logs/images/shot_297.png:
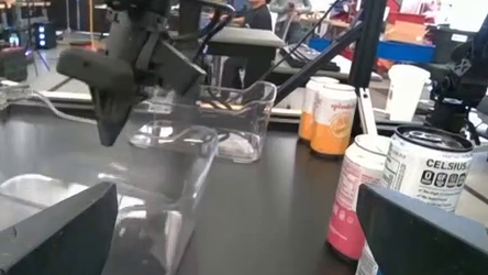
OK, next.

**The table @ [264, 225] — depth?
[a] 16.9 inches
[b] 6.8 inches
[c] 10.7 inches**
[a] 16.9 inches

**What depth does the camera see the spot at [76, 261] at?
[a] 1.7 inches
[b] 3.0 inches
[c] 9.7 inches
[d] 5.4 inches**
[b] 3.0 inches

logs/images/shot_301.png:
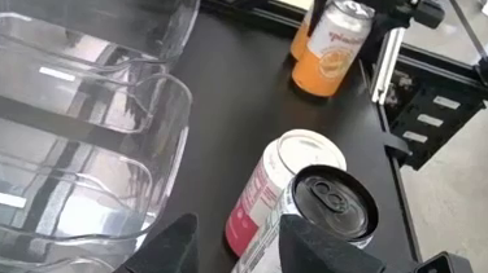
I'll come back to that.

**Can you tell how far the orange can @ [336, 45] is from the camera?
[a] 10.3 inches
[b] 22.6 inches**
[b] 22.6 inches

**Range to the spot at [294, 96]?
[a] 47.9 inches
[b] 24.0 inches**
[b] 24.0 inches

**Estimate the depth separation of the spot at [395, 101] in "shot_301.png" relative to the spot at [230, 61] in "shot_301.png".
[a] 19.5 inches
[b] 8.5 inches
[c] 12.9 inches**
[b] 8.5 inches

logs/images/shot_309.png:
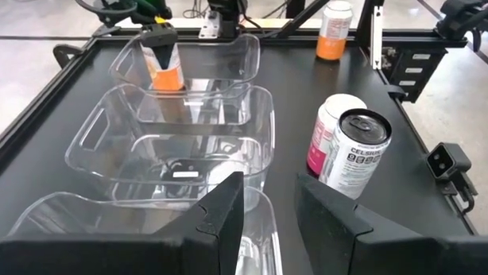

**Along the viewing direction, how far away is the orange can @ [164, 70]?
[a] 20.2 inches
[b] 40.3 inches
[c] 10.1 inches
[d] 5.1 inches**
[a] 20.2 inches

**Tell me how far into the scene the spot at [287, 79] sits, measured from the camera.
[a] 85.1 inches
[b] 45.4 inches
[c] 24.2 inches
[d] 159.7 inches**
[c] 24.2 inches

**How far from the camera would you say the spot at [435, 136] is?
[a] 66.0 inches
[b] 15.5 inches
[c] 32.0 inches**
[a] 66.0 inches

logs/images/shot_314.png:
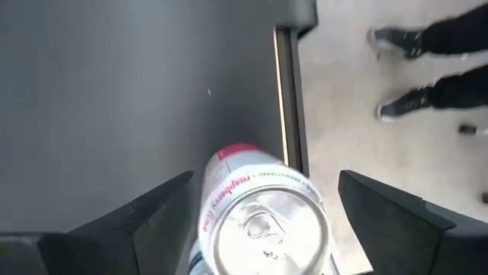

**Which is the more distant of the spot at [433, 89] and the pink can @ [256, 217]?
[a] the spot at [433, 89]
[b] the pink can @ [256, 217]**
[a] the spot at [433, 89]

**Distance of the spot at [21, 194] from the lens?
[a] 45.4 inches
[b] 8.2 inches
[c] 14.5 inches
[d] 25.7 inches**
[b] 8.2 inches

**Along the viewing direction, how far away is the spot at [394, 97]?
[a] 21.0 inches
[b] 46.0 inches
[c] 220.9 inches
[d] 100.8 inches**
[b] 46.0 inches

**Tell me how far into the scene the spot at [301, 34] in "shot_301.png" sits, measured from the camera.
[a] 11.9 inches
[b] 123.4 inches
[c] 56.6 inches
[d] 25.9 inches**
[d] 25.9 inches

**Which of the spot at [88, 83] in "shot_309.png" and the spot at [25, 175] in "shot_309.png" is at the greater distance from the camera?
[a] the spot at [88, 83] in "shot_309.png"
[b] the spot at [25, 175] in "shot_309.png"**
[a] the spot at [88, 83] in "shot_309.png"

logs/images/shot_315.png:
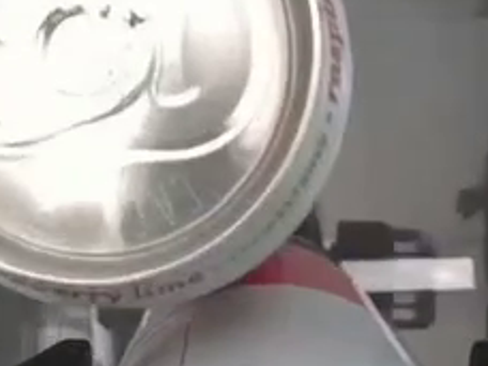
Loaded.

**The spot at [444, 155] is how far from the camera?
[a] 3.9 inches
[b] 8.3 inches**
[b] 8.3 inches

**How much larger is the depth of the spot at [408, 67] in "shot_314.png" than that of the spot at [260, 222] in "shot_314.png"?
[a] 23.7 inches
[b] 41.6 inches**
[b] 41.6 inches

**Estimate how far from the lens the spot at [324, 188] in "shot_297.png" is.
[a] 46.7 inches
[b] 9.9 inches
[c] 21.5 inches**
[c] 21.5 inches

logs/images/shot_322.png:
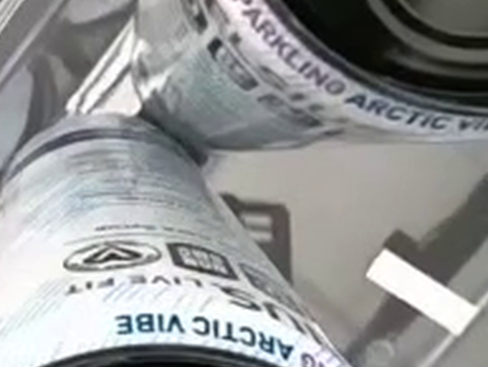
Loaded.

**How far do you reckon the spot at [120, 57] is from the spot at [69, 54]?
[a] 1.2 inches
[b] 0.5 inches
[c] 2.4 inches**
[b] 0.5 inches

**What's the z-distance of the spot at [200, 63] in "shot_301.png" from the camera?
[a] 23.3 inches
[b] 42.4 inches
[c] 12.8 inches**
[a] 23.3 inches

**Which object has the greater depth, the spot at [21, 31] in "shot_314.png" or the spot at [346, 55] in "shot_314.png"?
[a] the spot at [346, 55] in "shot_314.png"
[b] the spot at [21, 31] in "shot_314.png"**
[a] the spot at [346, 55] in "shot_314.png"

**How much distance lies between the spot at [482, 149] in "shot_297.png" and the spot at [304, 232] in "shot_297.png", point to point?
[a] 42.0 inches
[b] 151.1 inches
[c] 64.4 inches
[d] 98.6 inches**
[b] 151.1 inches

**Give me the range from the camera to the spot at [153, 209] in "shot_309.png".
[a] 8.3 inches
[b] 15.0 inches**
[b] 15.0 inches

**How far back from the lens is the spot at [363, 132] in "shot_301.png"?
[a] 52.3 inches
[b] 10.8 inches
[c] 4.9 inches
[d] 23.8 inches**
[d] 23.8 inches

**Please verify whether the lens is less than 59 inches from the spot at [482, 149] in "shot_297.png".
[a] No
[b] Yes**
[a] No

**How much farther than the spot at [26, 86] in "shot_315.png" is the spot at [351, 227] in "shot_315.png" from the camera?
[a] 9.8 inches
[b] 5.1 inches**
[b] 5.1 inches

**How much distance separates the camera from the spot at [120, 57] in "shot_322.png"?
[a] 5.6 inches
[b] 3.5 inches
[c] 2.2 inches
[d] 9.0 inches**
[d] 9.0 inches

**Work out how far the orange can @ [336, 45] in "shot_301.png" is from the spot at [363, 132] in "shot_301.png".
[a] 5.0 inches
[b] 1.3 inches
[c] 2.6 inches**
[a] 5.0 inches

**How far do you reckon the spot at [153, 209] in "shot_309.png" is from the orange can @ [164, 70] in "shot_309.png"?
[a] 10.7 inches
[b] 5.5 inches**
[a] 10.7 inches

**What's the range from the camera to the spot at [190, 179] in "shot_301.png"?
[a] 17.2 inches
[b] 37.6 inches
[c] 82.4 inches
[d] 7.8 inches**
[a] 17.2 inches

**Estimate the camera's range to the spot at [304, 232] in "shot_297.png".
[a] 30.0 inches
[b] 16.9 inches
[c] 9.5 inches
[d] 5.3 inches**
[b] 16.9 inches

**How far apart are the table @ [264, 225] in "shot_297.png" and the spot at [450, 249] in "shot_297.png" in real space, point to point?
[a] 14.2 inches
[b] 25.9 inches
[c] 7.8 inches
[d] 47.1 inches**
[a] 14.2 inches

